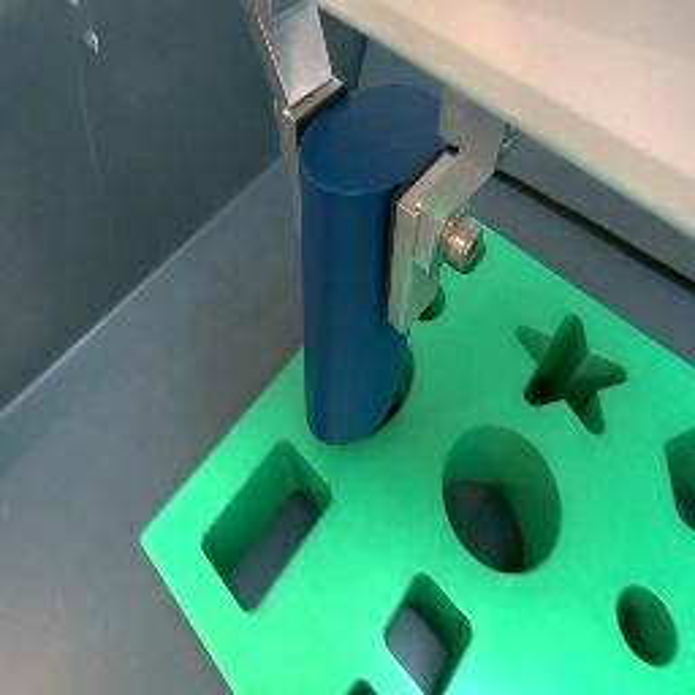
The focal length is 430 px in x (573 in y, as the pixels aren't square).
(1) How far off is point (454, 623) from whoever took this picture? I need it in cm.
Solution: 17.9 cm
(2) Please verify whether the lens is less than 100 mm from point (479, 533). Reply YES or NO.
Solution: NO
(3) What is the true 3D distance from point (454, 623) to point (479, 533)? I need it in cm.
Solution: 5.7 cm
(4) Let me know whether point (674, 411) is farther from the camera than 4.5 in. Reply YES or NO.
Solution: YES
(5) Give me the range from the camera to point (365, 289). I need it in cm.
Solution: 13.0 cm
